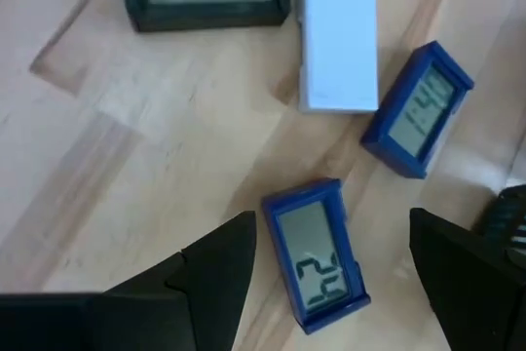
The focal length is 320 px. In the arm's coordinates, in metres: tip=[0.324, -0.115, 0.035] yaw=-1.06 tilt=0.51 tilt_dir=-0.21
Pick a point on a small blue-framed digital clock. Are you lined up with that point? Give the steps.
Small blue-framed digital clock: pixel (304, 210)
Spot straight below the gripper: (308, 217)
Gap right in the picture ~ -0.002 m
Gap up in the picture ~ 0.003 m
Picture right, in the arm's axes = (cos(yaw), sin(yaw)) = (cos(-1.06), sin(-1.06)) = (0.489, -0.872)
Picture up, in the arm's axes = (-sin(yaw), cos(yaw)) = (0.872, 0.489)
Move = gap right * picture right + gap up * picture up = -0.002 * (0.489, -0.872) + 0.003 * (0.872, 0.489) = (0.002, 0.003) m
New position = tip + move = (0.324, -0.115) + (0.002, 0.003) = (0.326, -0.112) m
Distance to move = sqrt(0.002**2 + 0.003**2) = 0.004 m
Lined up (within 0.02 m)? 0.004 < 0.02, so yes
